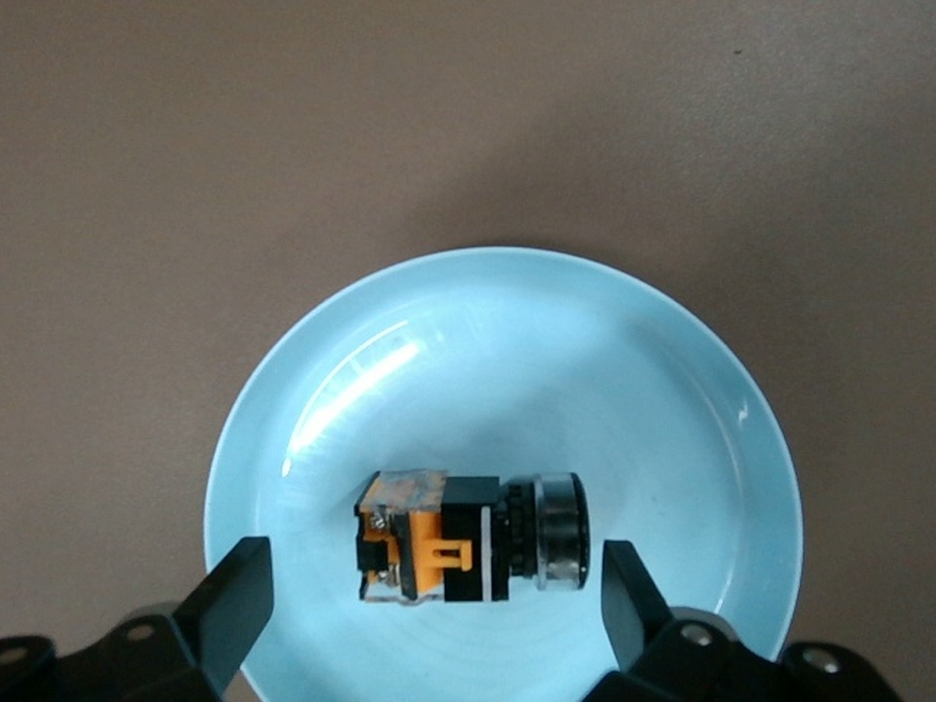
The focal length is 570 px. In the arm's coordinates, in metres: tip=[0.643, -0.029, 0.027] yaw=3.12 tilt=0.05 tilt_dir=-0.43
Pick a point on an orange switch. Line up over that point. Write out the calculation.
Orange switch: pixel (462, 547)
Where the gripper would land: (437, 571)
Offset right in the image ≈ 0.008 m
Offset up in the image ≈ 0.010 m
Image right, in the arm's axes = (cos(yaw), sin(yaw)) = (cos(3.12), sin(3.12)) = (-1.000, 0.022)
Image up, in the arm's axes = (-sin(yaw), cos(yaw)) = (-0.022, -1.000)
Move = offset right · image right + offset up · image up = 0.008 · (-1.000, 0.022) + 0.010 · (-0.022, -1.000) = (-0.008, -0.010) m
New position = tip + move = (0.643, -0.029) + (-0.008, -0.010) = (0.635, -0.039) m
Distance to move = √((-0.008)² + (-0.010)²) = 0.013 m
Lined up before moving (within 0.02 m)? 0.013 < 0.02, so yes
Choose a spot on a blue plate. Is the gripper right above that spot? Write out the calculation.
Blue plate: pixel (702, 382)
Where the gripper would land: (437, 571)
Offset right in the image ≈ 0.081 m
Offset up in the image ≈ 0.053 m
Image right, in the arm's axes = (cos(yaw), sin(yaw)) = (cos(3.12), sin(3.12)) = (-1.000, 0.022)
Image up, in the arm's axes = (-sin(yaw), cos(yaw)) = (-0.022, -1.000)
Move = offset right · image right + offset up · image up = 0.081 · (-1.000, 0.022) + 0.053 · (-0.022, -1.000) = (-0.082, -0.051) m
New position = tip + move = (0.643, -0.029) + (-0.082, -0.051) = (0.561, -0.080) m
Distance to move = √((-0.082)² + (-0.051)²) = 0.097 m
Lined up (within 0.02 m)? 0.097 ≥ 0.02, so no
